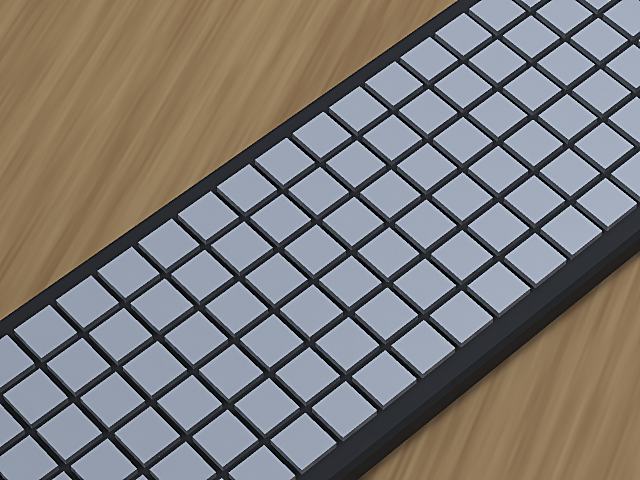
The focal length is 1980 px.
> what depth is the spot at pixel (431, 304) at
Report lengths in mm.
Close to 709mm.
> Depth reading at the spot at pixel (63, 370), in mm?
Roughly 693mm.
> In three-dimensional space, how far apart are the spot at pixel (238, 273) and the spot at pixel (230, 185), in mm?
Close to 39mm.
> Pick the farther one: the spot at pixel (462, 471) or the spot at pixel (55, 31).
the spot at pixel (55, 31)
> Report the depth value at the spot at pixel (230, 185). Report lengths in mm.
Somewhere near 740mm.
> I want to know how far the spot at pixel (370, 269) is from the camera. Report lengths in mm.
That's 722mm.
